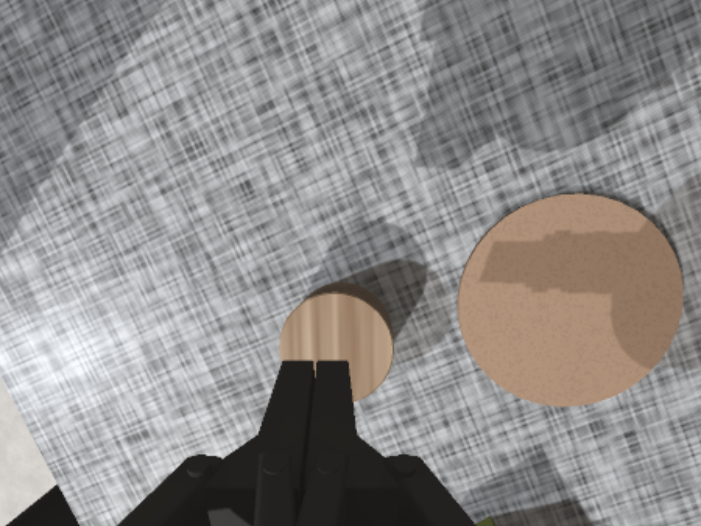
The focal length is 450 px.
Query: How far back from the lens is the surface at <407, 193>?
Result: Estimated at 20 centimetres.
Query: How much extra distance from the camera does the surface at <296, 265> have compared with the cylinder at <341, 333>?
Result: The gap is 3 centimetres.
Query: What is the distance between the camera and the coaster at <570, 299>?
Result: Somewhere near 19 centimetres.
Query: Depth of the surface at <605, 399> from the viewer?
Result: That's 19 centimetres.
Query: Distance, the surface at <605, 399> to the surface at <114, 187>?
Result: 24 centimetres or so.
